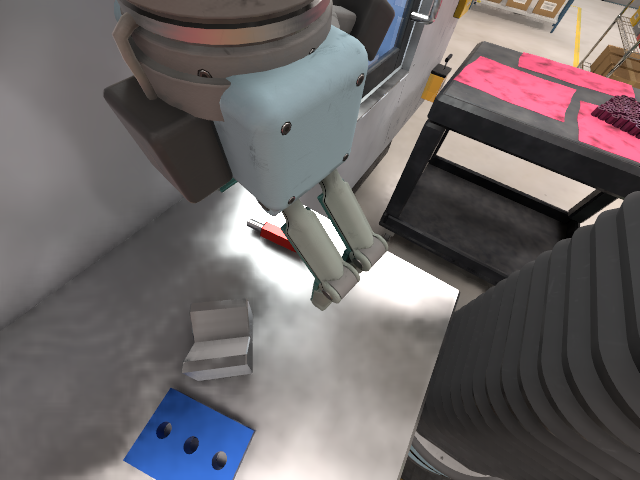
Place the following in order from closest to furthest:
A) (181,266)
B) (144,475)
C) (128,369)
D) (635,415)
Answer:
(144,475)
(128,369)
(181,266)
(635,415)

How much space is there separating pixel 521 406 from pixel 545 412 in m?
0.044

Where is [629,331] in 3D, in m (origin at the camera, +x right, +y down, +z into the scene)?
(0.366, 0.108, 0.314)

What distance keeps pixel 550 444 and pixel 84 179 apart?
0.703 m

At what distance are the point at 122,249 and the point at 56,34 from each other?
0.179m

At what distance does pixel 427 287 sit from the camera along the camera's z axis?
28.3 centimetres

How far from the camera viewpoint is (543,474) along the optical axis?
20.19 inches

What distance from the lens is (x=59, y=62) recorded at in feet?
0.572

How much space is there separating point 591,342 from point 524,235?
131.8 centimetres

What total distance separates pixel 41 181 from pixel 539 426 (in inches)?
27.11

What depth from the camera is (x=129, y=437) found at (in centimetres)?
19.0

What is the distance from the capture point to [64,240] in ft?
0.758

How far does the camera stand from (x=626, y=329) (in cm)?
32.1

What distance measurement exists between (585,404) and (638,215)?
0.926 feet

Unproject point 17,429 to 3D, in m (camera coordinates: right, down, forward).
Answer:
(-0.213, 0.133, 0.186)

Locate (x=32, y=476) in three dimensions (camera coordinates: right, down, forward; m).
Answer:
(-0.189, 0.155, 0.174)

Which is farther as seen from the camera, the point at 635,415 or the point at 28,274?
the point at 635,415

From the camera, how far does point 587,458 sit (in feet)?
1.319

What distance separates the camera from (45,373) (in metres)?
0.207

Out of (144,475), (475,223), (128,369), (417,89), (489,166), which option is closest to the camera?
(144,475)

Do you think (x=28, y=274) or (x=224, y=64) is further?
(x=28, y=274)

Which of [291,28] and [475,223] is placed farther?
[475,223]

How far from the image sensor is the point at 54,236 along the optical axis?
22.3 cm
